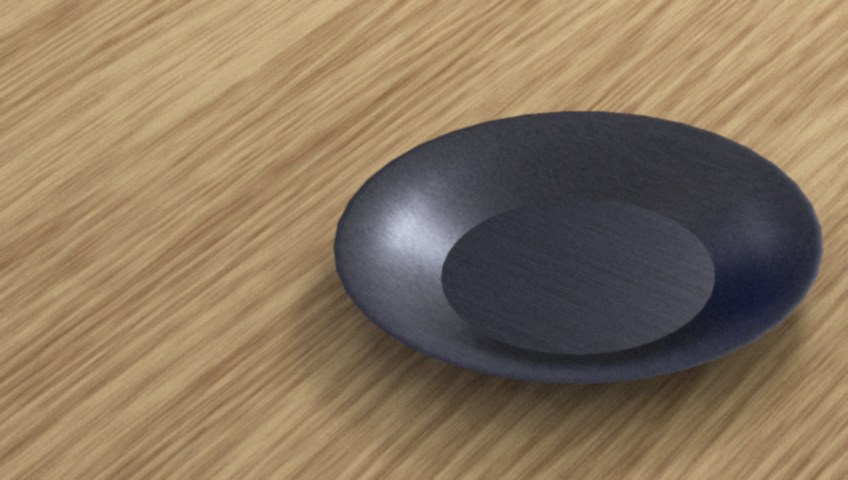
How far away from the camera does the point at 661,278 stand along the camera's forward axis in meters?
0.967

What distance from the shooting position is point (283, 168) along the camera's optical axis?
1046 millimetres

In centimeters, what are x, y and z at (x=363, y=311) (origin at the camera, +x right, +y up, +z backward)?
(-2.1, -2.5, -93.0)

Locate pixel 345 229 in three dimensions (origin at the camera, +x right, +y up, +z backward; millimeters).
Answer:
(-28, 4, -973)

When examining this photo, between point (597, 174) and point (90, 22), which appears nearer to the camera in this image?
point (597, 174)

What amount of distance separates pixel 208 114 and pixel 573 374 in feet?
0.809

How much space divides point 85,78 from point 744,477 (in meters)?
0.364

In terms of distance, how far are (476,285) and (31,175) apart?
19.3 cm

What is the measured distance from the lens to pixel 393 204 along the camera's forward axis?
994mm

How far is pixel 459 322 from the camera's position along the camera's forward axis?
0.947 metres

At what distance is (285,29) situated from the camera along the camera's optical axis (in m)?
1.137

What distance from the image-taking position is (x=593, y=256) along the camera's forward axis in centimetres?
98.0

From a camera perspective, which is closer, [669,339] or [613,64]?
[669,339]

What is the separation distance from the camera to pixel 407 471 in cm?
88.8

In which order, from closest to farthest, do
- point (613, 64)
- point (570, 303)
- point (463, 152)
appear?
point (570, 303)
point (463, 152)
point (613, 64)

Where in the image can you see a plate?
(578, 247)

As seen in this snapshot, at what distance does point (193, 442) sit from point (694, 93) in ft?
0.931

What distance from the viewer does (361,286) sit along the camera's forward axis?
0.946m
